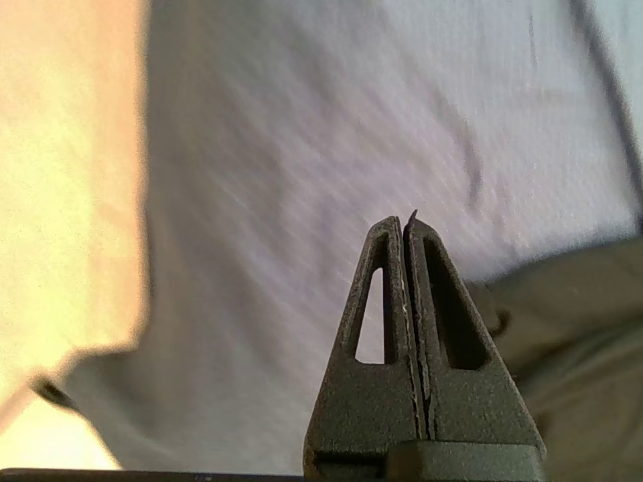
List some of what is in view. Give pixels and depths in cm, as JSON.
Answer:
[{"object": "garment", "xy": [637, 322], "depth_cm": 27.9}]

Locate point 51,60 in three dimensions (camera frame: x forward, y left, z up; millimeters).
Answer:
(655, 378, 254)

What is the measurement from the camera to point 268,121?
0.688ft

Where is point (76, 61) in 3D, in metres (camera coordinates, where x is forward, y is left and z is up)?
(0.666, 0.351, 0.259)

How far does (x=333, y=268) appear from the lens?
21.4cm

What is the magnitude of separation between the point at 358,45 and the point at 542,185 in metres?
0.137

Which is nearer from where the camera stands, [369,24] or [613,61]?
[369,24]

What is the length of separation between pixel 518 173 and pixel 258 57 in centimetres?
15.4

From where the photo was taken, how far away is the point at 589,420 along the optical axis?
11.49 inches

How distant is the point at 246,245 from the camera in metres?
0.216

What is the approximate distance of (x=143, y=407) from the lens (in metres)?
0.263

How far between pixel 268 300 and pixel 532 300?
145 mm

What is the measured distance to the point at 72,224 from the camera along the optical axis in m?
0.679

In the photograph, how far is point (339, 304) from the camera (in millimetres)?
216

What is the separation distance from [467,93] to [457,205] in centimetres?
5.9

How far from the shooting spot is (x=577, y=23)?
10.01 inches
